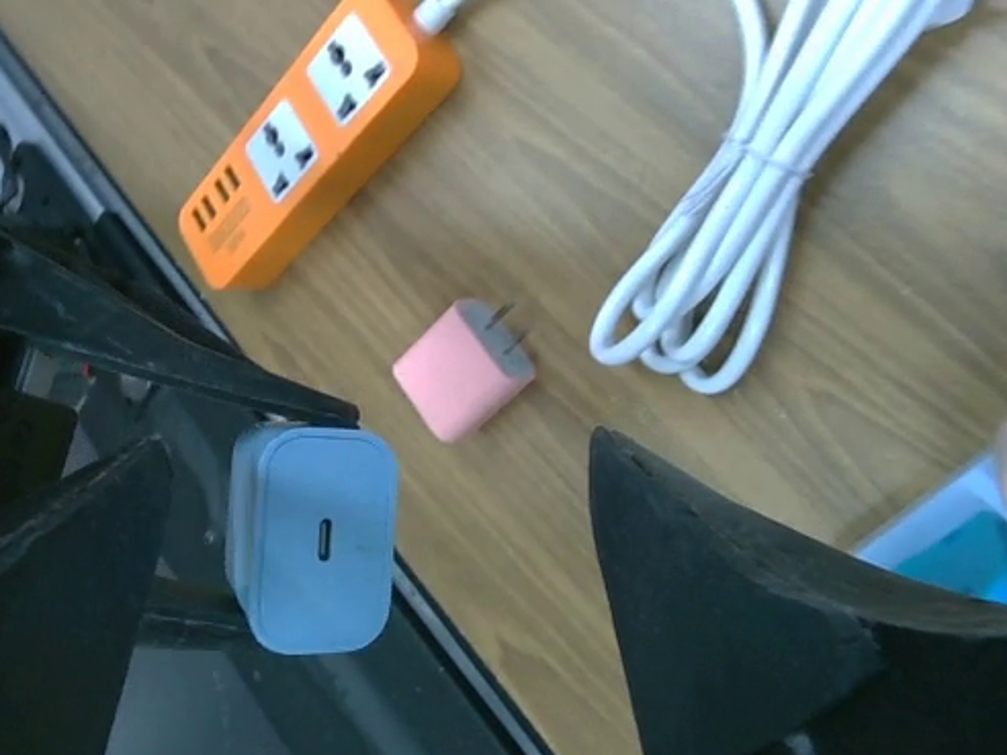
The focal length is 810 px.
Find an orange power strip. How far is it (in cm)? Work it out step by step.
Position in the image: (371, 74)
Opposite edges: (266, 99), (360, 187)
Span in pixels = √((360 - 266)² + (187 - 99)²) = 129 px
Physical span ≈ 5.7 cm
Depth = focal length · physical span / span in pixels = 810 · 5.7 / 129 = 35.8 cm
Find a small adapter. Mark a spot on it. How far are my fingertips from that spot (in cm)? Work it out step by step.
Where the fingertips would meet: pixel (376, 450), depth ≈ 14.9 cm
Small adapter: pixel (312, 492), depth ≈ 16.1 cm
Forward = object depth - fingertip depth = 16.1 - 14.9 = 1.2 cm
Right of the fingertips ≈ -1.3 cm
Down from the fingertips ≈ 1.0 cm
Total distance = √(forward² + right² + down²) = √(1.2² + (-1.3)² + 1.0²) = 2.0 cm
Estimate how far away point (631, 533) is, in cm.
11.9
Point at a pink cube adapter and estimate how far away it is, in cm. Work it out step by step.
Position in the image: (467, 365)
Opposite edges: (417, 408), (506, 330)
Span in pixels = √((506 - 417)² + (408 - 330)²) = 118 px
Physical span ≈ 4.8 cm
Depth = focal length · physical span / span in pixels = 810 · 4.8 / 118 = 32.9 cm
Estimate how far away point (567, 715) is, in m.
0.336
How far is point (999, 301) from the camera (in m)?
0.235
